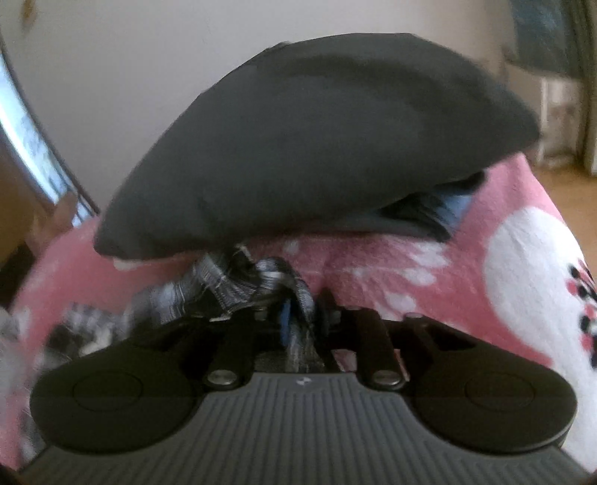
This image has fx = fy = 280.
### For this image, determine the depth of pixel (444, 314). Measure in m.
0.104 m

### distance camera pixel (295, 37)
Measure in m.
0.830 m

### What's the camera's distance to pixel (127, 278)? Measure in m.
0.240 m

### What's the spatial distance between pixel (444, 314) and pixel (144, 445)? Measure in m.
0.114 m

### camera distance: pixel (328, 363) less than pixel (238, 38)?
yes

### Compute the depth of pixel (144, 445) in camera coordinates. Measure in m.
0.034 m

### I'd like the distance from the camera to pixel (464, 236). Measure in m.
0.124 m

